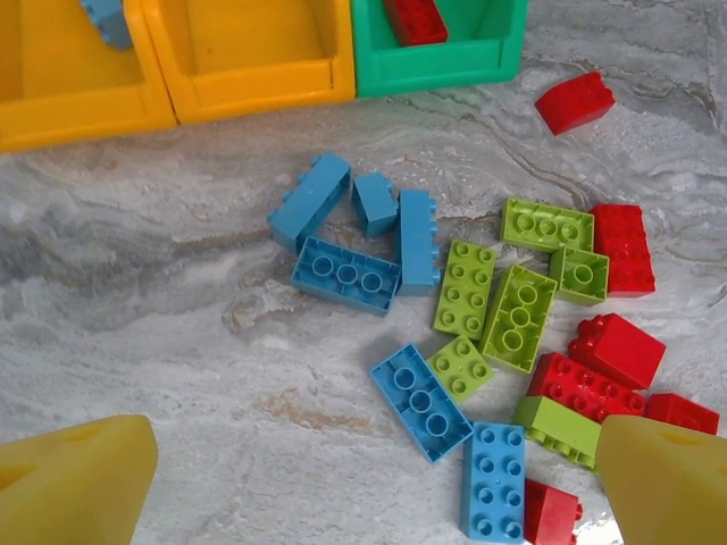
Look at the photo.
Query: What distance separates point (360, 374) from the matt marbled tabletop at (170, 341) in cm?
Result: around 12.1 cm
Query: How far does the camera sit from point (160, 298) in cm?
Result: around 28.7 cm
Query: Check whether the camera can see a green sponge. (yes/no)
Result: no
